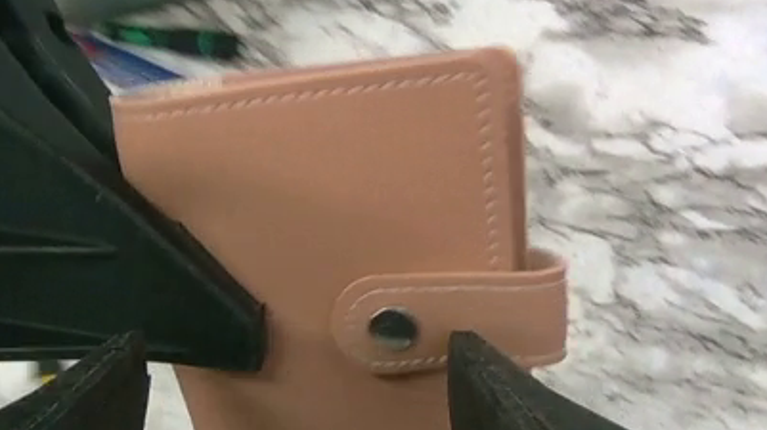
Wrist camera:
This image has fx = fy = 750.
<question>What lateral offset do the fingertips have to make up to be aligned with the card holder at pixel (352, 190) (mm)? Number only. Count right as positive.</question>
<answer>+11</answer>
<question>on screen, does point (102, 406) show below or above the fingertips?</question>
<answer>below</answer>
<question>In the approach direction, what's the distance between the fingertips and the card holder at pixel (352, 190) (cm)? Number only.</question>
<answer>1.7</answer>
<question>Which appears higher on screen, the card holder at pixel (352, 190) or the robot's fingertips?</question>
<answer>the card holder at pixel (352, 190)</answer>
